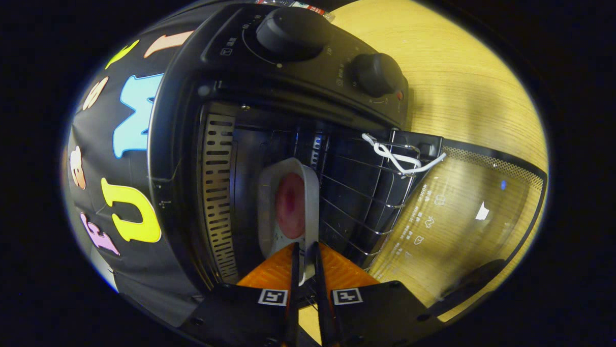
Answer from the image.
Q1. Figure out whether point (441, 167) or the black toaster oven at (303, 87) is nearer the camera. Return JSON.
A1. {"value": "black toaster oven at (303, 87)"}

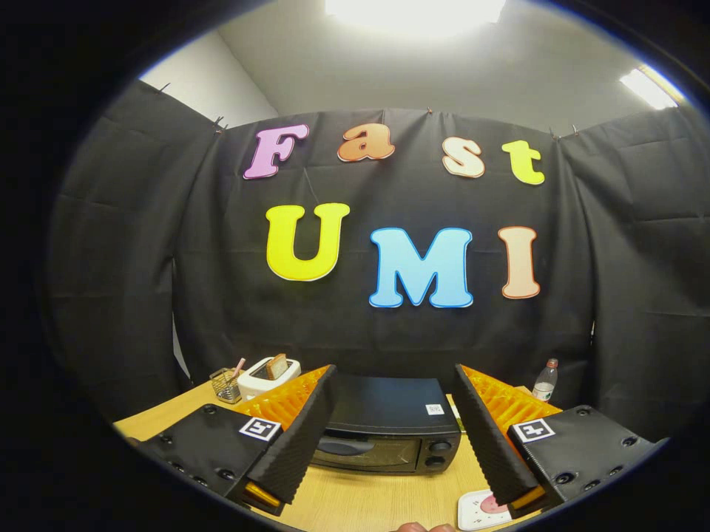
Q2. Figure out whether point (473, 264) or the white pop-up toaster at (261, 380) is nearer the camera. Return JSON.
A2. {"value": "white pop-up toaster at (261, 380)"}

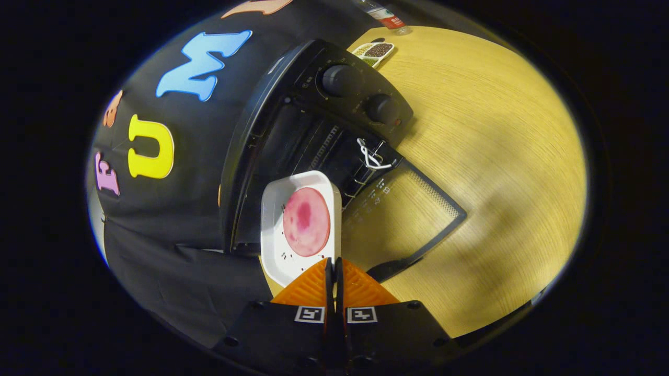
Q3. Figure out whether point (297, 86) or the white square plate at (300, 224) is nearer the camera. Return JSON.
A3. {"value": "point (297, 86)"}

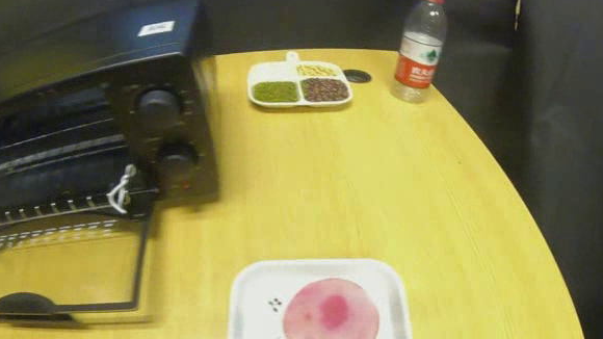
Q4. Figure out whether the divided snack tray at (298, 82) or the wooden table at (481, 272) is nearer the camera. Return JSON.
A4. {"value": "wooden table"}

